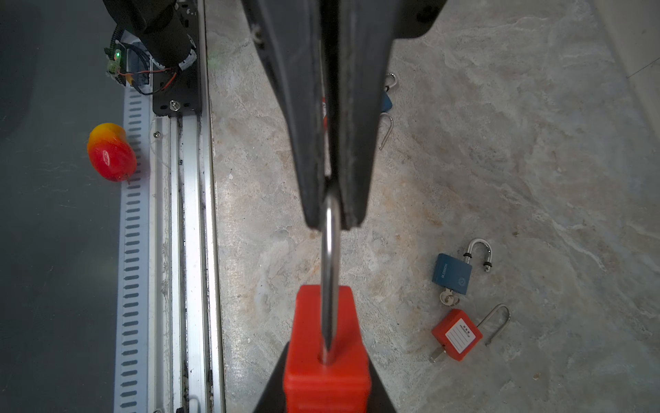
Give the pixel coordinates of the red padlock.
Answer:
(307,322)

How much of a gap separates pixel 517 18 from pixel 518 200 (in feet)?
1.068

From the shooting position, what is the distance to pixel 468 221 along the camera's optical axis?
0.345 meters

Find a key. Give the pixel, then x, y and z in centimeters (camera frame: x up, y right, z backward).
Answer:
(448,299), at (-9.9, 17.9, -31.9)

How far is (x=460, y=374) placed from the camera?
0.305m

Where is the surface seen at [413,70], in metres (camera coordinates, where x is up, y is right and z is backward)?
(0.242, 0.162, -0.395)

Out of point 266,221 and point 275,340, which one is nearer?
point 275,340

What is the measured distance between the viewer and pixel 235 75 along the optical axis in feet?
1.268

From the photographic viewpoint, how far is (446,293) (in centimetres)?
32.1

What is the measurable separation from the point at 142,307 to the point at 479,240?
1.555 ft

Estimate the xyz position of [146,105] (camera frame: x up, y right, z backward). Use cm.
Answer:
(17.4, -27.1, -36.7)

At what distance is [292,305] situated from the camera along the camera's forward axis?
0.316 m

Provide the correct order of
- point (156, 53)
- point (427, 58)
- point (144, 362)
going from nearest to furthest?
point (144, 362) < point (156, 53) < point (427, 58)

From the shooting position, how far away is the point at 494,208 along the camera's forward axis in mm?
350

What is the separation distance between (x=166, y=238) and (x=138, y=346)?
13.2cm

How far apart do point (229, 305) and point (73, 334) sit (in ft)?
0.659

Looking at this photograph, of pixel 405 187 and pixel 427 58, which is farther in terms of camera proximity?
pixel 427 58

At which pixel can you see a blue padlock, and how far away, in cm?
(451, 274), 31.3 cm

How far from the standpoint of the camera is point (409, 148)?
1.201ft

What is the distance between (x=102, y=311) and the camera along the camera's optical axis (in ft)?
1.004
